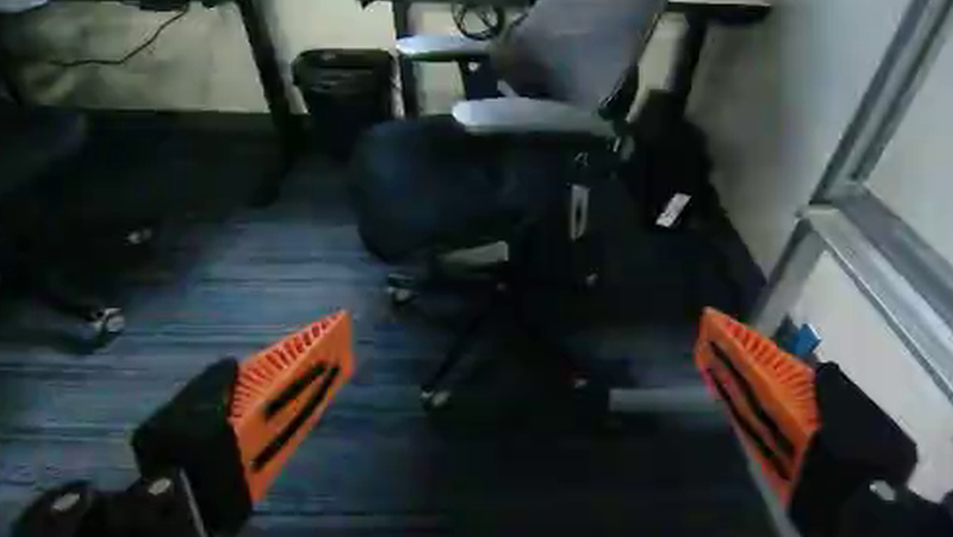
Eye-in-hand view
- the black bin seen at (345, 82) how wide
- 0.31 m.
